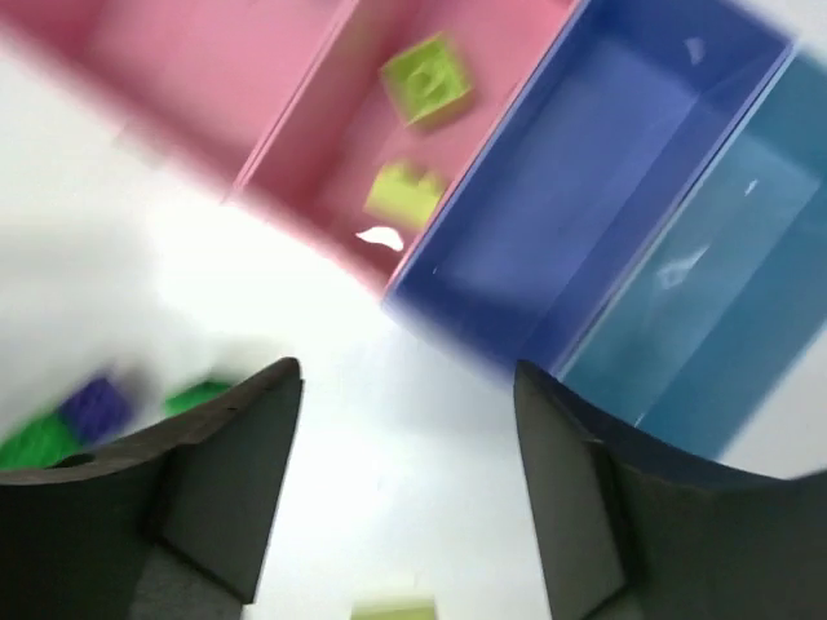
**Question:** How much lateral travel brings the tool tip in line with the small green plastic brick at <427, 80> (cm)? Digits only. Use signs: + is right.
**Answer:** 0.6

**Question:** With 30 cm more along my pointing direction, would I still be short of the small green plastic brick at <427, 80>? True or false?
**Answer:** false

